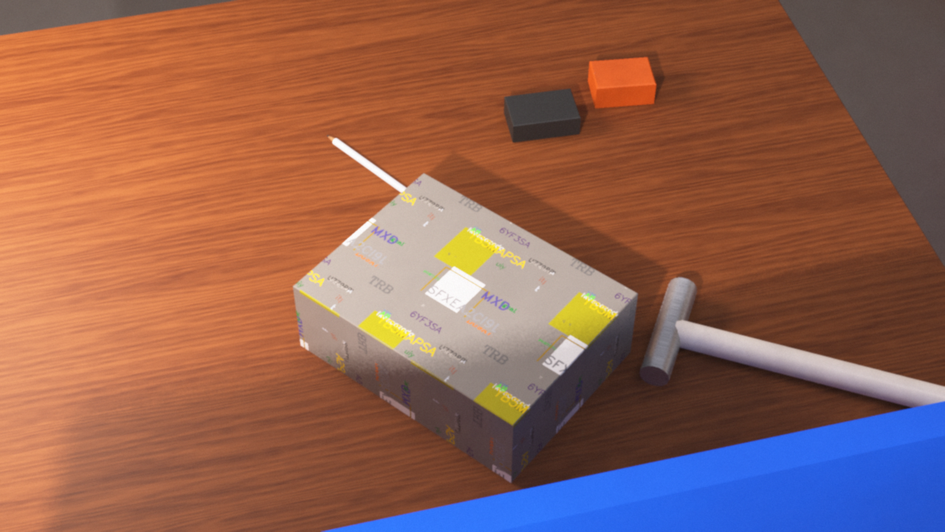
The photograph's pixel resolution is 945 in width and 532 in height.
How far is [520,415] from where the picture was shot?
1181mm

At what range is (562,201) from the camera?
57.46 inches

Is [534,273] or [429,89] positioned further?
[429,89]

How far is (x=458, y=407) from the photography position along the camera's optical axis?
121.5 cm

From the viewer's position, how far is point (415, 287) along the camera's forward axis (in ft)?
4.176

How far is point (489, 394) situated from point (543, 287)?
0.126 metres

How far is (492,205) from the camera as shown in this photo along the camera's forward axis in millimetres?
1456

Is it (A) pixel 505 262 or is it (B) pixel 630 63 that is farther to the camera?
(B) pixel 630 63

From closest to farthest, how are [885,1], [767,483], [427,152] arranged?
[767,483] → [427,152] → [885,1]

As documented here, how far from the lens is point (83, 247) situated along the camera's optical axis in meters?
1.416

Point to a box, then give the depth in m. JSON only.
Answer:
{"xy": [542, 115], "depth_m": 1.508}

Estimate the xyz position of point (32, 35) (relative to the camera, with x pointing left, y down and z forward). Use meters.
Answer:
(0.490, -0.257, 1.632)

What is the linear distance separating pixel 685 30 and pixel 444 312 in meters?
0.556

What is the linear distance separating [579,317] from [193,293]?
0.376 metres

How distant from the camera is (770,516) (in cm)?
76.2

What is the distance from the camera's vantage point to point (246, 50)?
1.615 meters

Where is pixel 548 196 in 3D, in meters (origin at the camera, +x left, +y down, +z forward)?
(-0.076, -0.070, 1.464)

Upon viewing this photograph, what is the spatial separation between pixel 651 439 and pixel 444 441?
17.9cm

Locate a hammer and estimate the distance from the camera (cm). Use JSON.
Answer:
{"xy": [767, 356], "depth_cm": 129.9}
